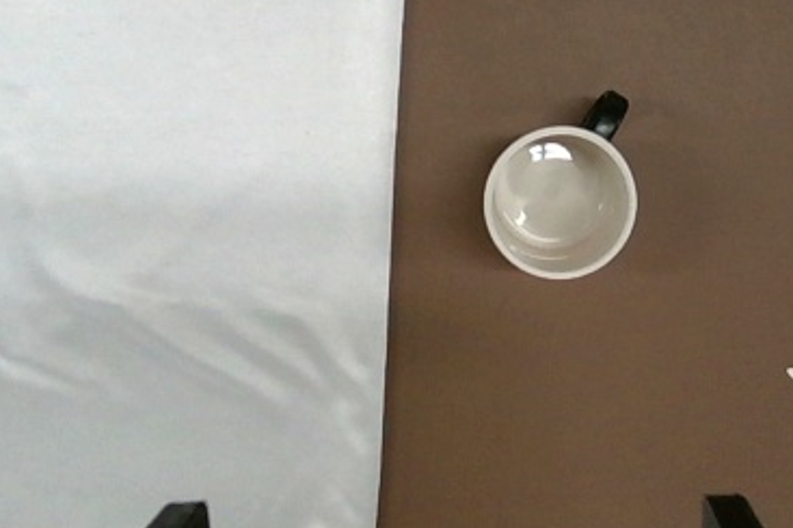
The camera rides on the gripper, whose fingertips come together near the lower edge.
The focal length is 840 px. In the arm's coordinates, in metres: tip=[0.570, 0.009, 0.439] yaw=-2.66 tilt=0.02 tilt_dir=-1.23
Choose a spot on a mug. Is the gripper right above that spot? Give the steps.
Mug: pixel (560, 202)
Going straight down, the gripper lands at: (492, 235)
Offset right in the image: about 0.050 m
Offset up in the image: about 0.019 m
Image right, in the arm's axes = (cos(yaw), sin(yaw)) = (cos(-2.66), sin(-2.66)) = (-0.886, -0.463)
Image up, in the arm's axes = (-sin(yaw), cos(yaw)) = (0.463, -0.886)
Move = offset right * image right + offset up * image up = 0.050 * (-0.886, -0.463) + 0.019 * (0.463, -0.886) = (-0.036, -0.040) m
Target = tip + move = (0.570, 0.009) + (-0.036, -0.040) = (0.534, -0.031) m
Length of the move = sqrt((-0.036)^2 + (-0.040)^2) = 0.054 m
Lined up (within 0.02 m)? 0.054 >= 0.02, so no
